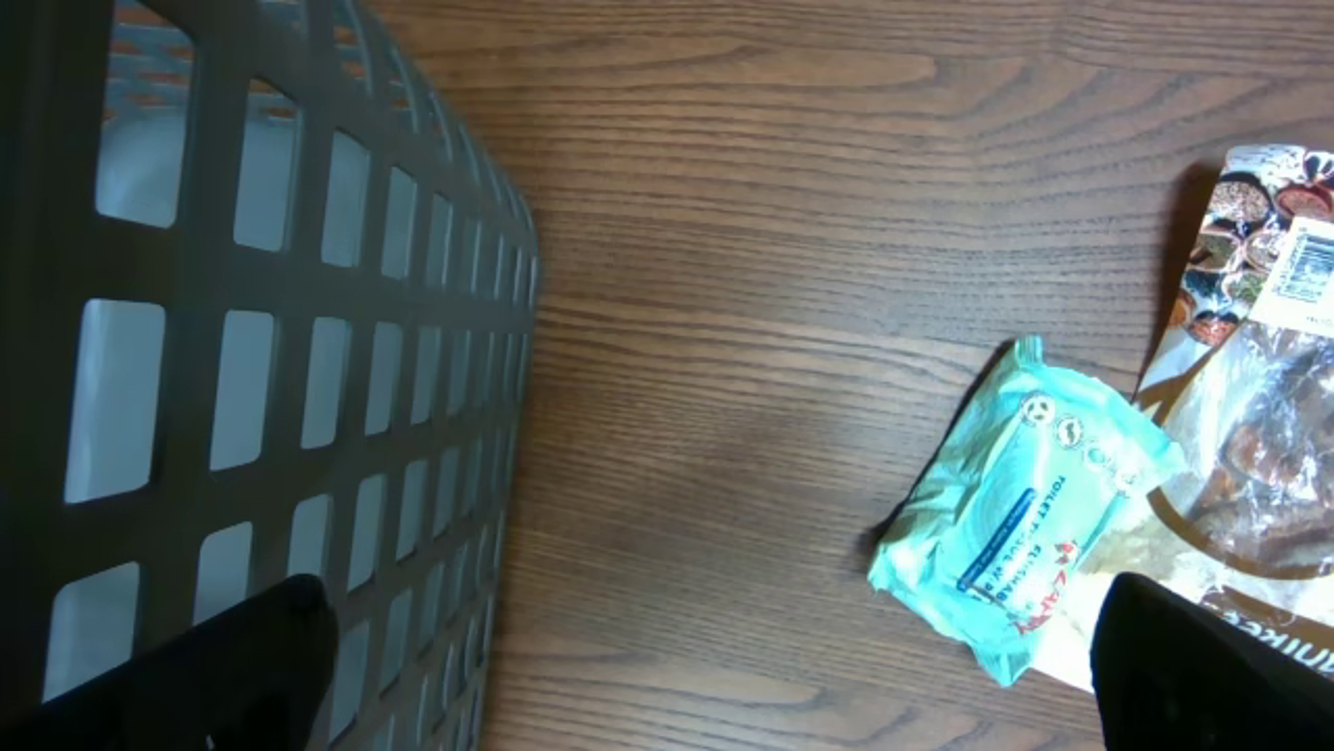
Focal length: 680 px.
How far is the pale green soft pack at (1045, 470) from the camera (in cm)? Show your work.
Actual size: about 11.8 cm
Edges: (930, 622), (1109, 388)
Size in the image = sqrt((1109 - 930)^2 + (622 - 388)^2) = 295 px
Depth = focal length * actual size / size in the image = 680 * 11.8 / 295 = 27.2 cm
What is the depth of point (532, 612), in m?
0.33
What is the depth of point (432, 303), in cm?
18.2
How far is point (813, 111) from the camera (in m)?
0.30
